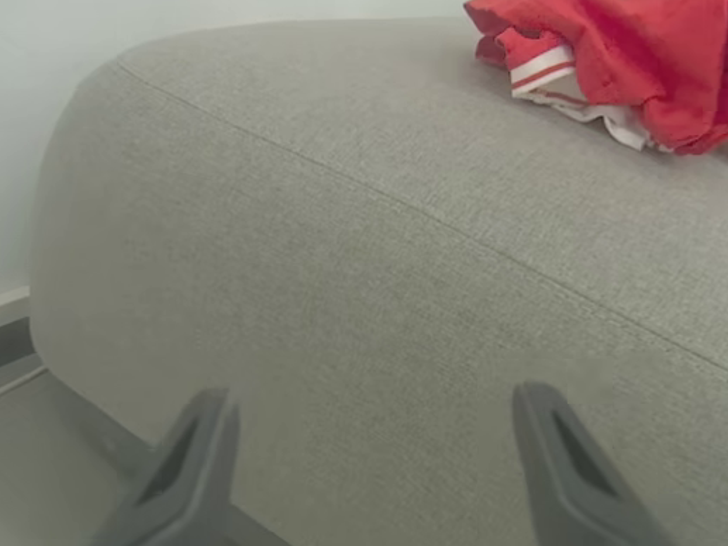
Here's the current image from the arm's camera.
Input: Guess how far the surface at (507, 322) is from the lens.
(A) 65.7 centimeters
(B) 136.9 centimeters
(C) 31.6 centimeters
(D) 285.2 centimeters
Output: C
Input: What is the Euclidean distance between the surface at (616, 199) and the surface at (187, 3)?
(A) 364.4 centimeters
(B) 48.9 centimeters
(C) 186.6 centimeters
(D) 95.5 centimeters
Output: B
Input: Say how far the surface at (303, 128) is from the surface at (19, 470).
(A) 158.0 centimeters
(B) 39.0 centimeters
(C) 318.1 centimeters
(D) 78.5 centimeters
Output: B
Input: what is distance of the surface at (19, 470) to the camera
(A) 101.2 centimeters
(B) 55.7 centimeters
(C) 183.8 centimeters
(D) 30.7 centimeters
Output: B
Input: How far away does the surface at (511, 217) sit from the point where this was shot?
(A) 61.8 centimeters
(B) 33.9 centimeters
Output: B
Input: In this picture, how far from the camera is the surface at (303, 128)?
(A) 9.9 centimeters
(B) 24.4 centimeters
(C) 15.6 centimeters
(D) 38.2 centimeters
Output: D
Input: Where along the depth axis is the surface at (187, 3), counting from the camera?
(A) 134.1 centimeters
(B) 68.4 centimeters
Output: B
